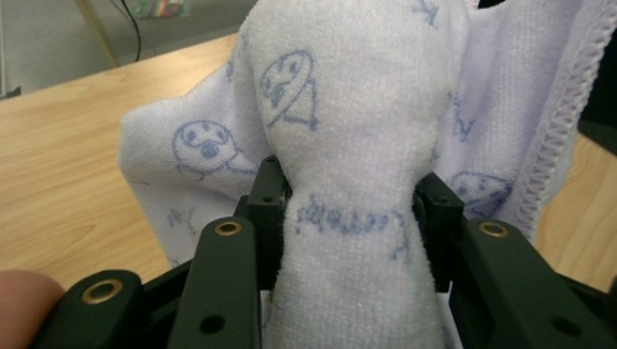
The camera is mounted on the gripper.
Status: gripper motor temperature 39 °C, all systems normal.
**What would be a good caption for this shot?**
A black gripper pinches a soft, pale cloth with blue cartoon prints.

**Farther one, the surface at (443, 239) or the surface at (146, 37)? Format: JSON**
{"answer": "surface at (146, 37)"}

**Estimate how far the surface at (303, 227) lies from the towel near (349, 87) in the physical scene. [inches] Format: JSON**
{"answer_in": 1.5}

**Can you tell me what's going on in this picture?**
A black gripper is holding up a pale cloth printed with blue cartoon drawings above a light wooden table.

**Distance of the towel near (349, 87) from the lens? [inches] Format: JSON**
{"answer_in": 3.1}

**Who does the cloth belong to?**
Can't tell from the photo.

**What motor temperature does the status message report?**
The status message reports a gripper motor temperature of 39 °C.

